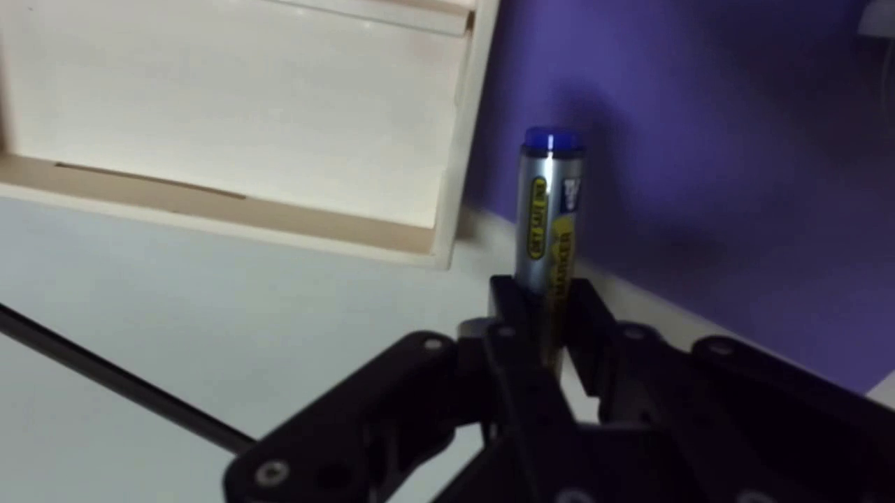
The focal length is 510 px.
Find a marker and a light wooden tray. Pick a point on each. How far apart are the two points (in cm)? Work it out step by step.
Marker: at (551, 159), depth ≈ 14.8 cm
Light wooden tray: at (256, 119), depth ≈ 20.3 cm
Offset in the image plane ≈ 10.9 cm
Depth offset = 20.3 - 14.8 = 5.5 cm
Distance = sqrt(offset in the image plane^2 + depth offset^2) = sqrt(10.9^2 + 5.5^2) = 12.2 cm
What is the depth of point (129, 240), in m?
0.234
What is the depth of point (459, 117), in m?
0.177
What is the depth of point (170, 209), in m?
0.199
